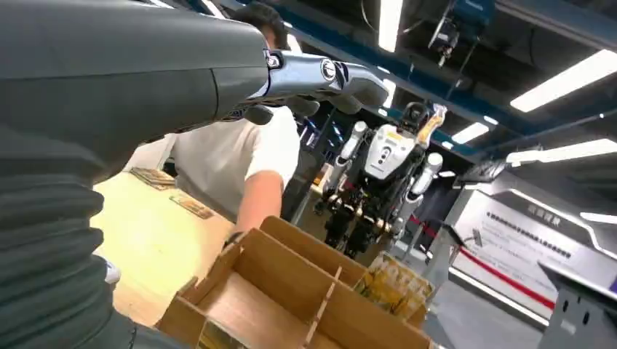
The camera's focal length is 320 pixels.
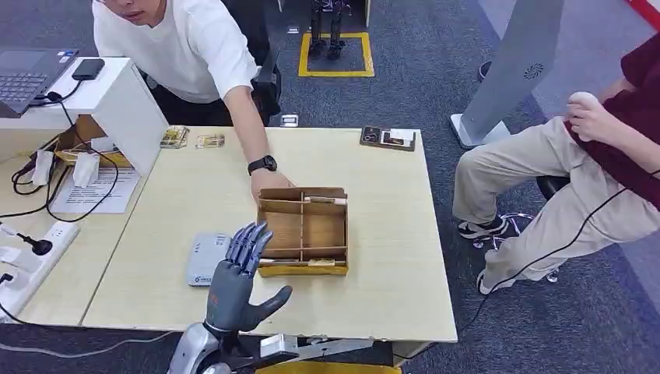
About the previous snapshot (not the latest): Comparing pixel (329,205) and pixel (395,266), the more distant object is pixel (329,205).
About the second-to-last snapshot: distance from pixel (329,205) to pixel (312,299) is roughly 2.10 m
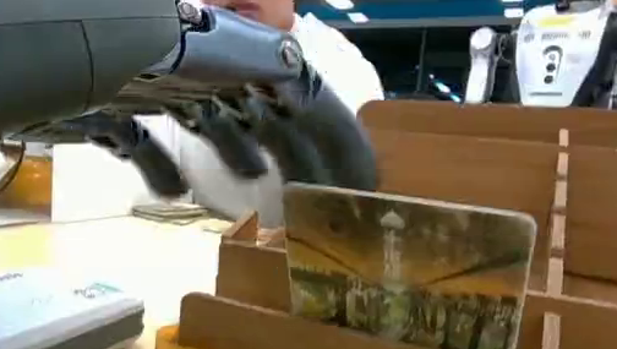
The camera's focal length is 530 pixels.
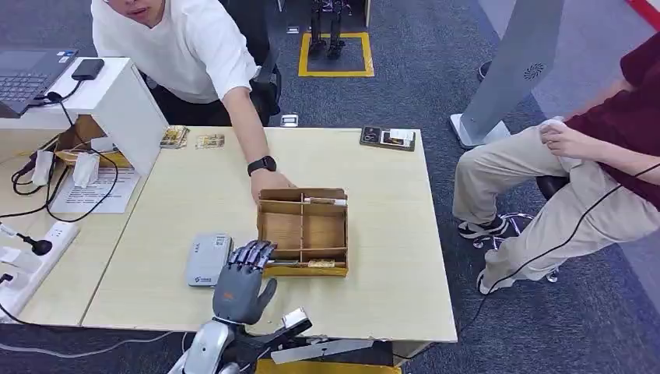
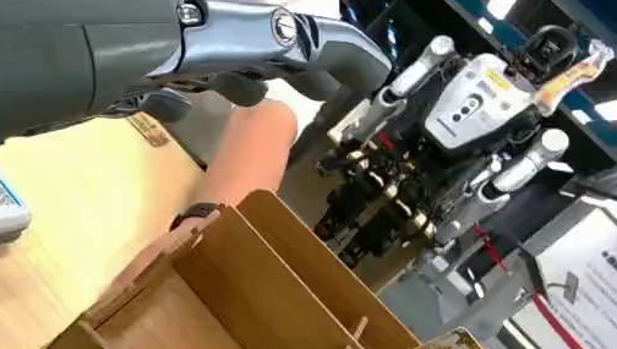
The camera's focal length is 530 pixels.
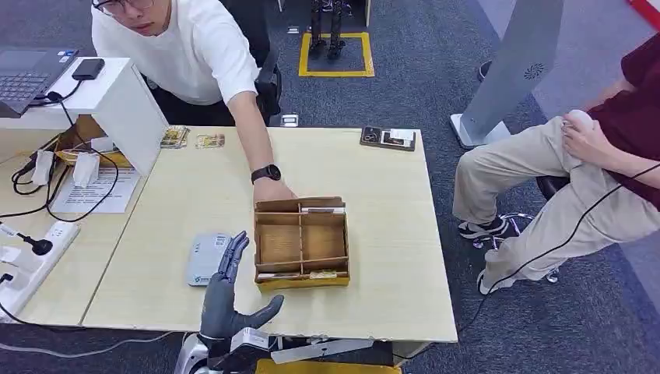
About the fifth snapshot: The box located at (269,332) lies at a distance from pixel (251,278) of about 0.03 m.
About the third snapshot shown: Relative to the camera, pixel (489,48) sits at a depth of 2.13 m.
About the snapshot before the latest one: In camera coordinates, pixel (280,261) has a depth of 0.27 m.
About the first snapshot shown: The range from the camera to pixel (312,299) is 0.30 m.
